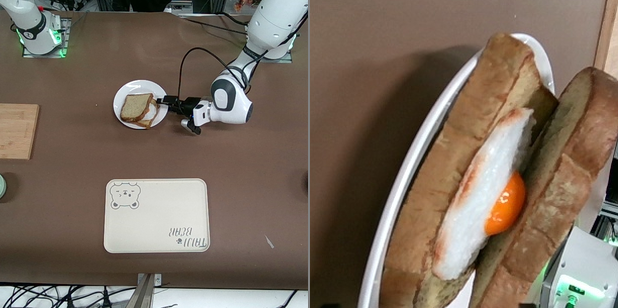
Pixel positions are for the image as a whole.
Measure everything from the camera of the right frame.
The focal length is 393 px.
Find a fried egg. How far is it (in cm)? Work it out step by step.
Position in the image: (504, 203)
Edge pixels: (449, 279), (532, 111)
Apparent size = √((532 - 449)² + (279 - 111)²) = 187 px
Real size ≈ 8.5 cm
Depth = focal length × real size / apparent size = 393 × 8.5 / 187 = 17.9 cm
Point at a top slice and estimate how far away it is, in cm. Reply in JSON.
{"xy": [573, 157], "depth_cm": 16.2}
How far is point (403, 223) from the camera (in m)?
0.149
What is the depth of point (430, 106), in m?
0.198
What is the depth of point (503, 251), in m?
0.181
